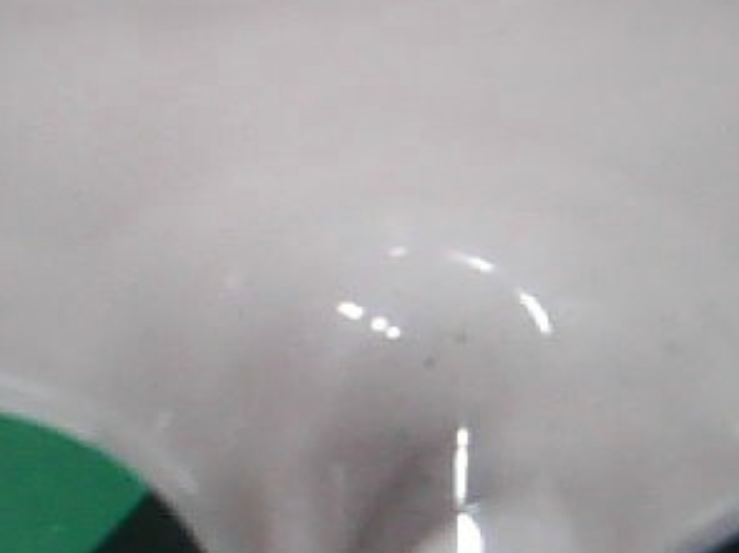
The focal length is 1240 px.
How far from the camera would you say the spot at (229, 461) is? Give it in centimeters.
Roughly 11.3 cm.

Please report the distance between the lens and the spot at (667, 320). Give it in centimeters.
Roughly 12.2 cm.

Give the depth of the spot at (164, 272) relative to the camera. Give it in centimeters.
Roughly 12.6 cm.

Give me the range from the camera to the spot at (18, 54). Give it in centimeters.
Roughly 12.3 cm.

